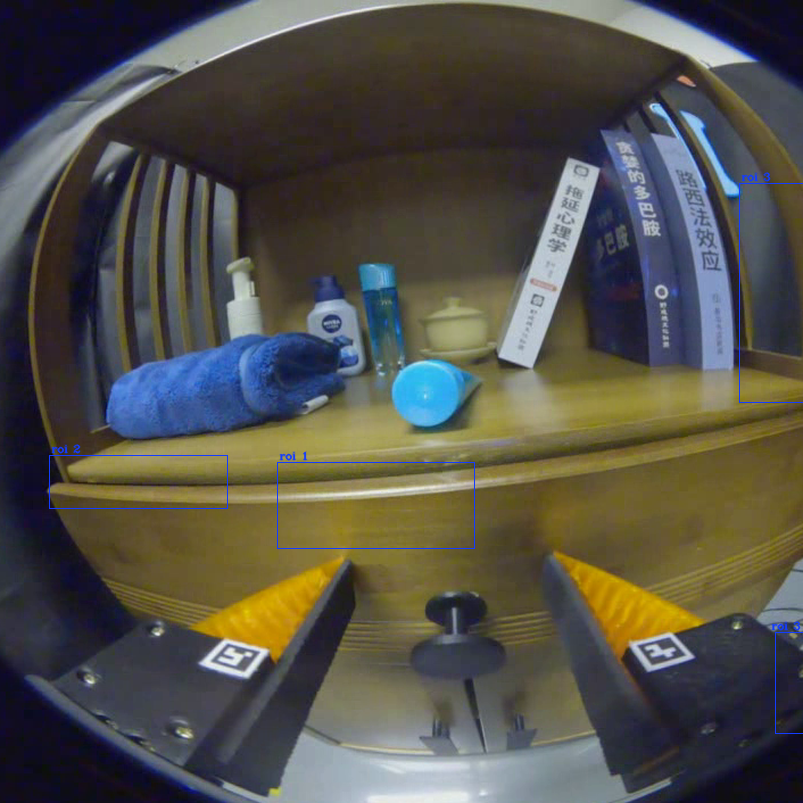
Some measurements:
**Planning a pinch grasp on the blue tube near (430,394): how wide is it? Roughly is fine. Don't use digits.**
four centimetres

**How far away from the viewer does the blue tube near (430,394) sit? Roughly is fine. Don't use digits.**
seventeen centimetres

